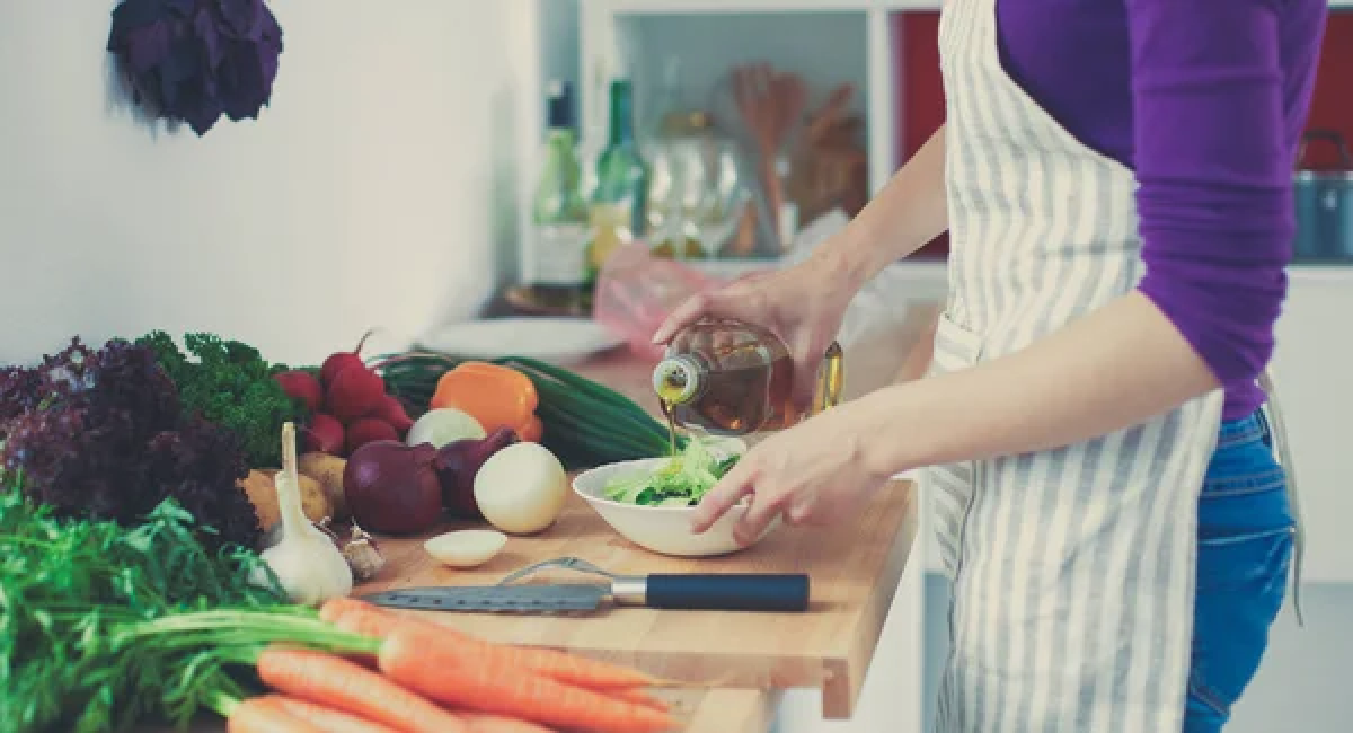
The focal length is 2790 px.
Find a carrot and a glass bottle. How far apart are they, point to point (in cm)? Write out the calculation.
Carrot: pixel (510, 652), depth ≈ 179.3 cm
Glass bottle: pixel (560, 210), depth ≈ 330.9 cm
Offset across the image ≈ 37.0 cm
Depth offset = 330.9 - 179.3 = 151.6 cm
Total distance = sqrt(offset across the image^2 + depth offset^2) = sqrt(37.0^2 + 151.6^2) = 156.0 cm
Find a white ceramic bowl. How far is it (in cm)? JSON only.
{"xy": [659, 519], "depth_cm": 206.2}
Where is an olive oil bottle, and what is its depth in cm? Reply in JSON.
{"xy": [736, 380], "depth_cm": 221.8}
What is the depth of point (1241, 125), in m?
1.740
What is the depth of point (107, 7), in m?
2.227
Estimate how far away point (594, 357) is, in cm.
307.2
